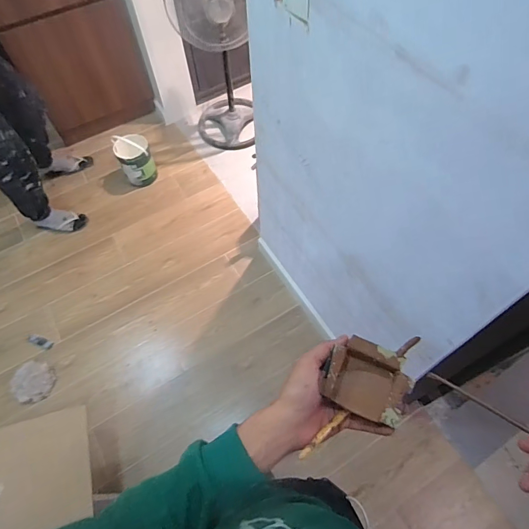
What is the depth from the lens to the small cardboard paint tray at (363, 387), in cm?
43.1
